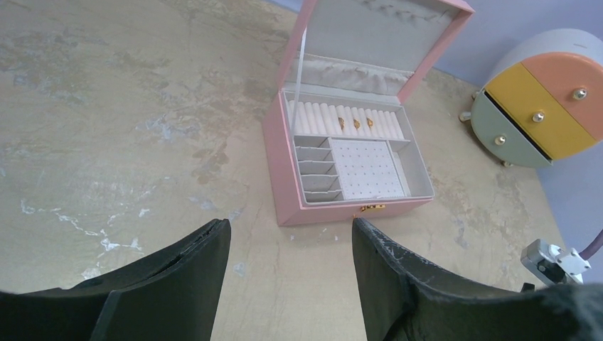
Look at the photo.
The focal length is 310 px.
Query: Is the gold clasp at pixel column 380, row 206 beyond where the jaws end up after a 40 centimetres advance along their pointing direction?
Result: no
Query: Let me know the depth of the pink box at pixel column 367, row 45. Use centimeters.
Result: The camera is 42.3 centimetres from the pink box at pixel column 367, row 45.
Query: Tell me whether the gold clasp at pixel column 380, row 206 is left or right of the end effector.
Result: Right, as far as I can tell.
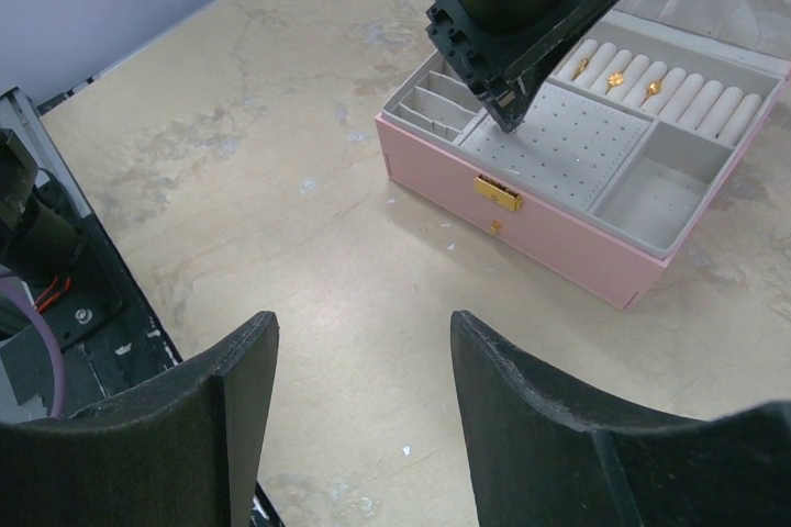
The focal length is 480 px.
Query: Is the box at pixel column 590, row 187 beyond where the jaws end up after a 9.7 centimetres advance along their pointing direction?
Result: yes
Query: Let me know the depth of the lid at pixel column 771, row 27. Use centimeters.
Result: The camera is 31.9 centimetres from the lid at pixel column 771, row 27.
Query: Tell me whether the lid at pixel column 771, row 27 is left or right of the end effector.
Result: Right, as far as I can tell.
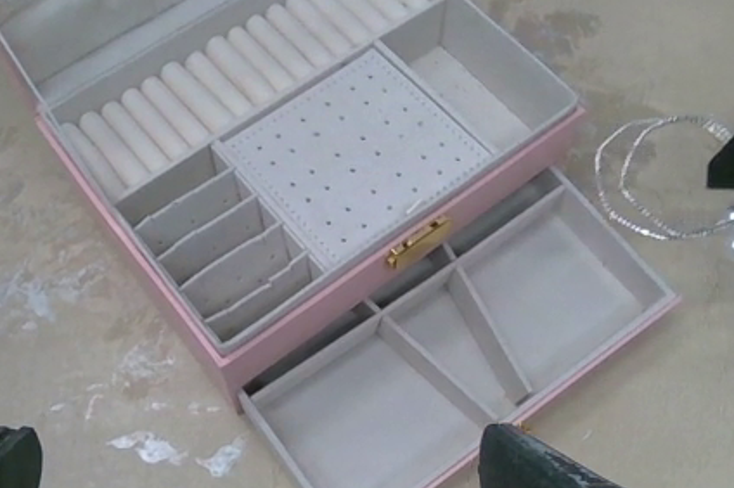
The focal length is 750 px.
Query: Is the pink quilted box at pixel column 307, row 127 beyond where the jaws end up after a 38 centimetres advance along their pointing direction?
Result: no
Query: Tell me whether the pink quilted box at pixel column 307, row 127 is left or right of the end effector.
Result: Right, as far as I can tell.
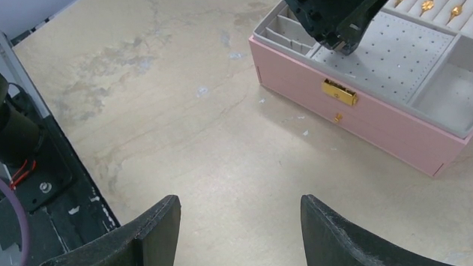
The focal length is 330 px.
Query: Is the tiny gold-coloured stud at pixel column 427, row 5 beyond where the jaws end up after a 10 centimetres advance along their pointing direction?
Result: yes
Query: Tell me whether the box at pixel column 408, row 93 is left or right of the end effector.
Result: Right, as far as I can tell.
